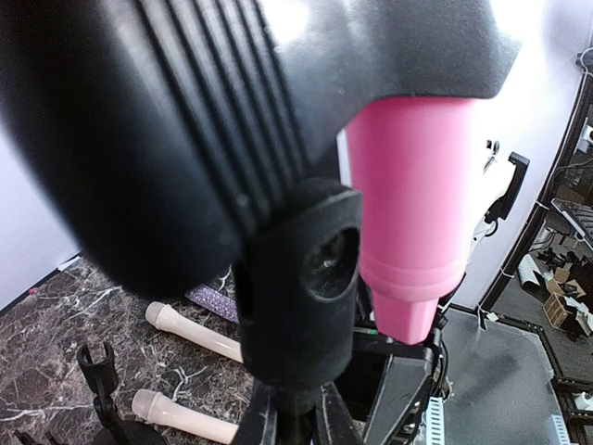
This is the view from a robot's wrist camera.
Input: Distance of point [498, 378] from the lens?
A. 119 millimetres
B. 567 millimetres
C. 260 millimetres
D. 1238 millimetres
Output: B. 567 millimetres
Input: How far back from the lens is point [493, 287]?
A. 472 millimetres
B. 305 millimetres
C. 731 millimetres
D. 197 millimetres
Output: C. 731 millimetres
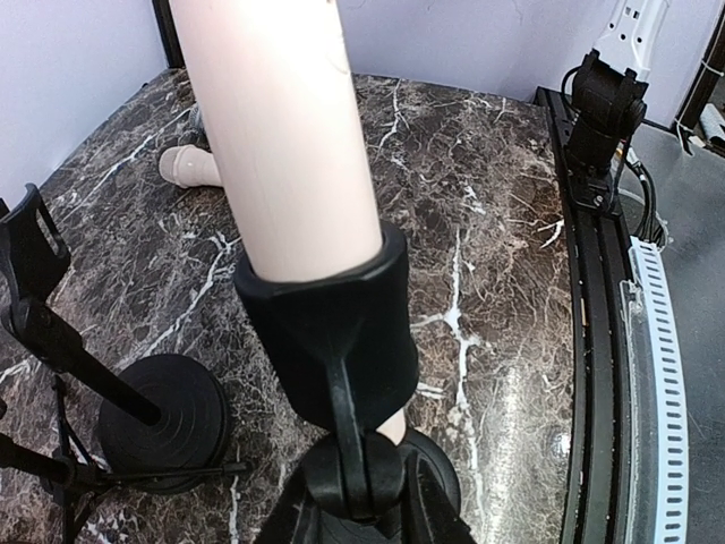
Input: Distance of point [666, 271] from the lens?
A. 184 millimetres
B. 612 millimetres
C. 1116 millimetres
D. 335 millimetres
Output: D. 335 millimetres
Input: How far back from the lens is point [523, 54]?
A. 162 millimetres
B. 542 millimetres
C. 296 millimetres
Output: B. 542 millimetres
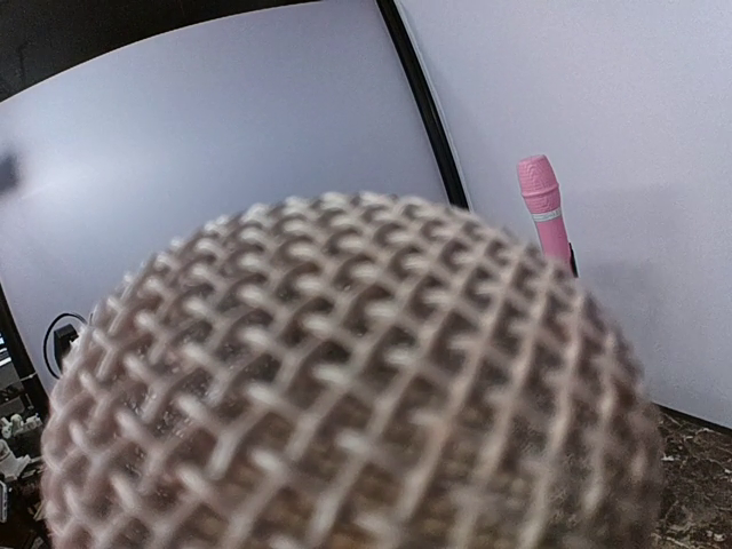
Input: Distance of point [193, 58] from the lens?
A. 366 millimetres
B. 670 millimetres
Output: B. 670 millimetres
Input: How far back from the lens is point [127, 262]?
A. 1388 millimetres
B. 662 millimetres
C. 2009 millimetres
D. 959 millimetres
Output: B. 662 millimetres
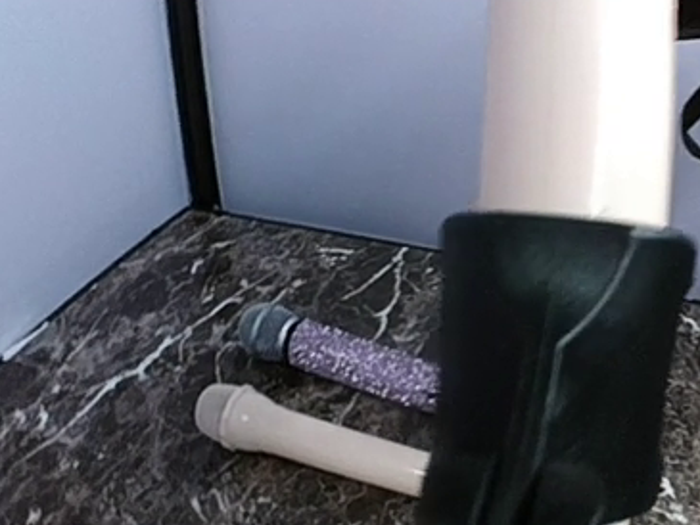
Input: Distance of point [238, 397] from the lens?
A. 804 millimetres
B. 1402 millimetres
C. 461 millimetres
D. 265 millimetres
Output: C. 461 millimetres
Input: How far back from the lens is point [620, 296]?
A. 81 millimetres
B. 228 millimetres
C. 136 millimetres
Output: A. 81 millimetres
